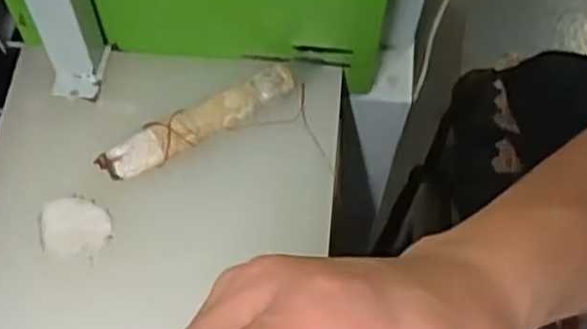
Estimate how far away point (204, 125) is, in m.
0.478
